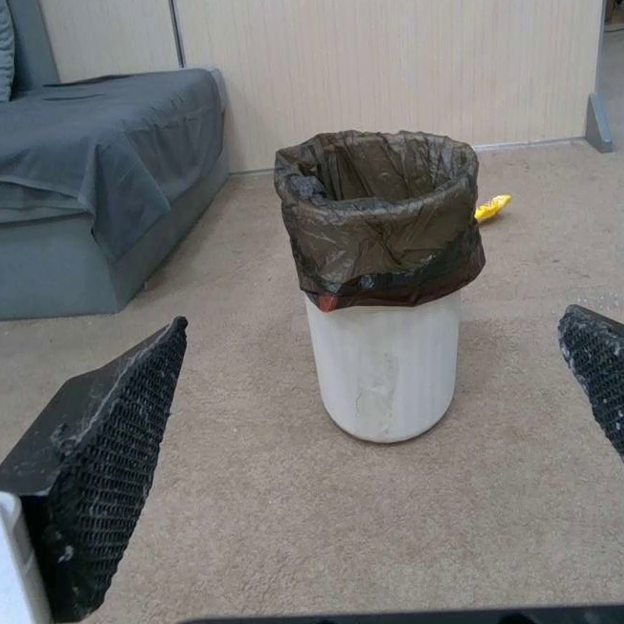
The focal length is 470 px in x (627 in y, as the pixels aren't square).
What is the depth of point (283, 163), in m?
0.585
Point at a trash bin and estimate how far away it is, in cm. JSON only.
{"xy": [376, 205], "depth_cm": 47.2}
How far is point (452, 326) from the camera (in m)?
0.573
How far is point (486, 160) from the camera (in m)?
1.448
